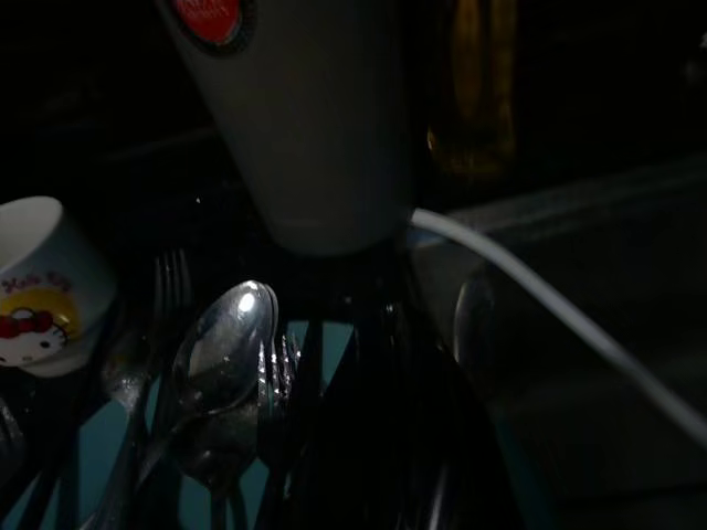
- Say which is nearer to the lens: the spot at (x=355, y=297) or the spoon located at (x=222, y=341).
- The spoon located at (x=222, y=341) is closer to the camera.
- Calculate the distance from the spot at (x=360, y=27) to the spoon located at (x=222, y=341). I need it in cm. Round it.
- That's roughly 16 centimeters.
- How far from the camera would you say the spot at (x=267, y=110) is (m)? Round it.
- 0.22 meters, roughly.
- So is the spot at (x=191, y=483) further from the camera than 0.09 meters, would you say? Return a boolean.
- true
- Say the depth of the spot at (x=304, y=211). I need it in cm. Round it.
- About 27 centimeters.
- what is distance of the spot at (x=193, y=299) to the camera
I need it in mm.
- The depth is 254 millimeters.
